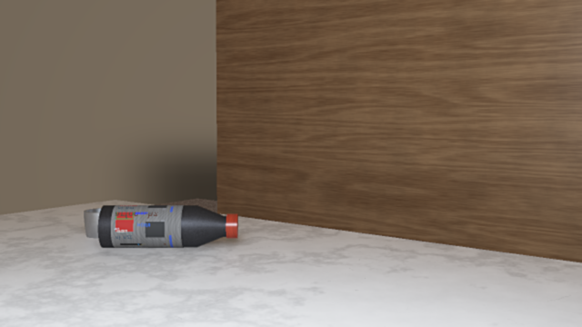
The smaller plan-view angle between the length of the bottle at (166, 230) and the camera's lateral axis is 2 deg.
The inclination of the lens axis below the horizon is 5 deg.
